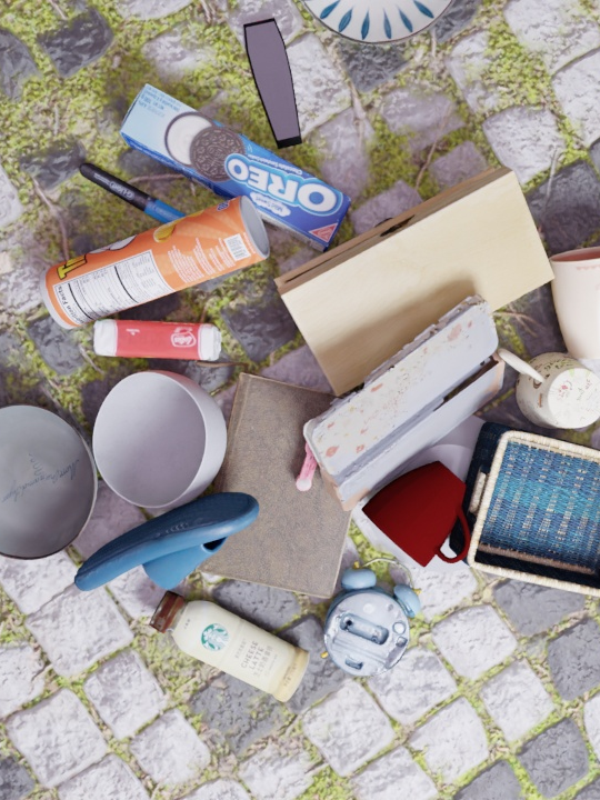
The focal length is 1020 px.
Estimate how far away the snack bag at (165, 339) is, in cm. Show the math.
Opposite edges: (93, 337), (221, 343)
Physical size ≈ 12.6 cm
Apparent size = √((221 - 93)² + (343 - 337)²) = 128 px
Depth = focal length × physical size / apparent size = 1020 × 12.6 / 128 = 100.4 cm
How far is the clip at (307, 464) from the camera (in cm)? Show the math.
Opposite edges: (310, 446), (298, 490)
Physical size ≈ 4.6 cm
Apparent size = √((310 - 298)² + (490 - 446)²) = 46 px
Depth = focal length × physical size / apparent size = 1020 × 4.6 / 46 = 102.0 cm
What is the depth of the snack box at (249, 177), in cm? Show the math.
Opposite edges: (128, 109), (339, 225)
Physical size ≈ 23.6 cm
Apparent size = √((339 - 128)² + (225 - 109)²) = 241 px
Depth = focal length × physical size / apparent size = 1020 × 23.6 / 241 = 99.9 cm
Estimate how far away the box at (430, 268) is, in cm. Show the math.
Opposite edges: (304, 340), (532, 216)
Physical size ≈ 25.4 cm
Apparent size = √((532 - 304)² + (340 - 216)²) = 260 px
Depth = focal length × physical size / apparent size = 1020 × 25.4 / 260 = 99.6 cm
